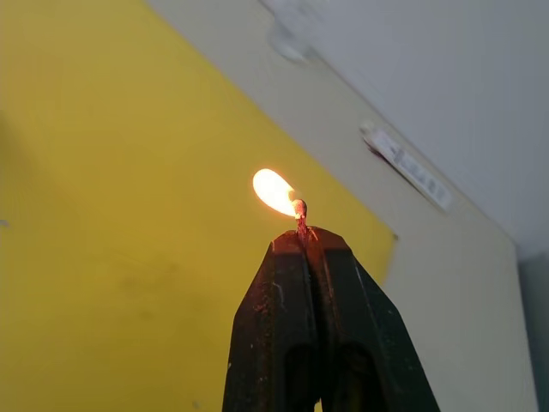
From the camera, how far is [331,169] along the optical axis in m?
0.44

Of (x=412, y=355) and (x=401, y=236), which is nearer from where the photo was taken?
(x=412, y=355)

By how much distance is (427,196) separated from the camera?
0.55 m

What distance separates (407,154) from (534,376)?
0.38 meters

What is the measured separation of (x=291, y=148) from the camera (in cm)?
38.9

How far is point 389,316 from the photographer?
66 millimetres

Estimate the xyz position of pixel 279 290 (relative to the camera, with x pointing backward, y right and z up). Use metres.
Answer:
(-0.068, 0.001, -0.018)

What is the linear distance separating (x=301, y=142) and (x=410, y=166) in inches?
9.71

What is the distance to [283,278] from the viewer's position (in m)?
0.07

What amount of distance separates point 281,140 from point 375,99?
32.2 cm

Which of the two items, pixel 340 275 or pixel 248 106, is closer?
pixel 340 275

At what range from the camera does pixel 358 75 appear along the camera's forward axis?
2.020 ft

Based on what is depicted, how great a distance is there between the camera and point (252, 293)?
0.07 metres

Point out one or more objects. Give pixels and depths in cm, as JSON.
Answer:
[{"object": "short black match", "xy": [301, 215], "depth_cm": 10.3}]

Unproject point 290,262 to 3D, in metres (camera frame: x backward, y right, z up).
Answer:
(-0.076, 0.003, -0.013)

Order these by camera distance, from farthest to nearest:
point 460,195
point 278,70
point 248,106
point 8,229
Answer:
point 460,195, point 278,70, point 248,106, point 8,229

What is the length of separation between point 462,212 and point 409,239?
0.23 metres

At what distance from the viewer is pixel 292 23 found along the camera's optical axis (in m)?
0.53
